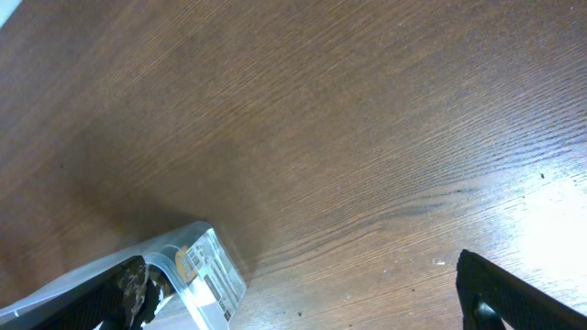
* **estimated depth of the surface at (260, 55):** 29 centimeters.
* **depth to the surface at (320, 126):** 30 centimeters.
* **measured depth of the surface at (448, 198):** 29 centimeters.
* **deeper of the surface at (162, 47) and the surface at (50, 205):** The surface at (50, 205).
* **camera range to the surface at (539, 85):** 25 centimeters.
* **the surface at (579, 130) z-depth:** 25 centimeters.
